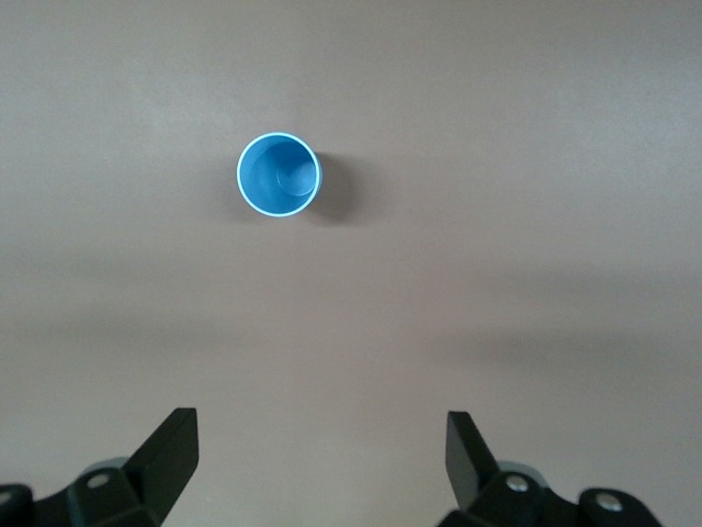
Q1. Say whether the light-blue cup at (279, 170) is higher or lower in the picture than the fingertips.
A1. higher

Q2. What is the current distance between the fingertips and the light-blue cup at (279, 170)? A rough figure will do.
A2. 38 centimetres

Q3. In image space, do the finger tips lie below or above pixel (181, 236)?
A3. below

